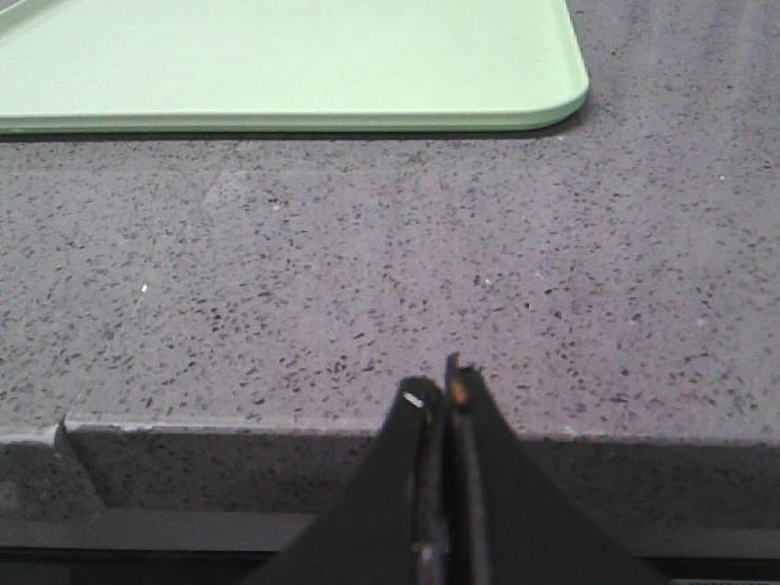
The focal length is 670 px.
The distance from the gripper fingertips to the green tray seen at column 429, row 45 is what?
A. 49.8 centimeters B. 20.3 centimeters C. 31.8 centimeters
C
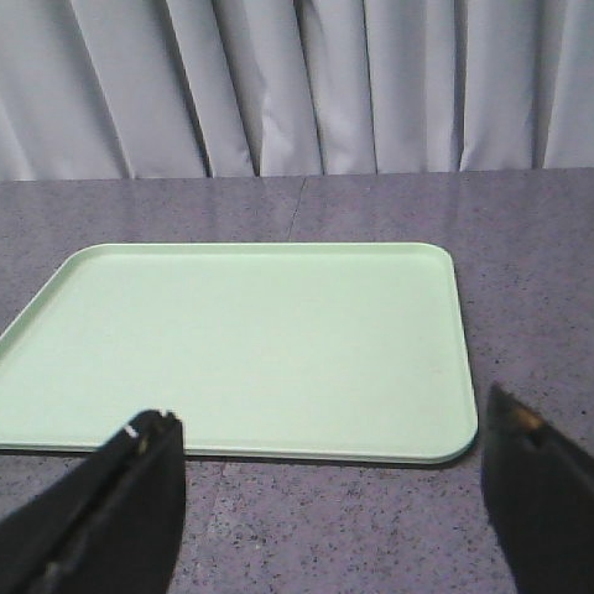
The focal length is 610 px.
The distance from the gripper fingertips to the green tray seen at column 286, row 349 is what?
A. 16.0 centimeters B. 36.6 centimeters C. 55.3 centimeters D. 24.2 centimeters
B
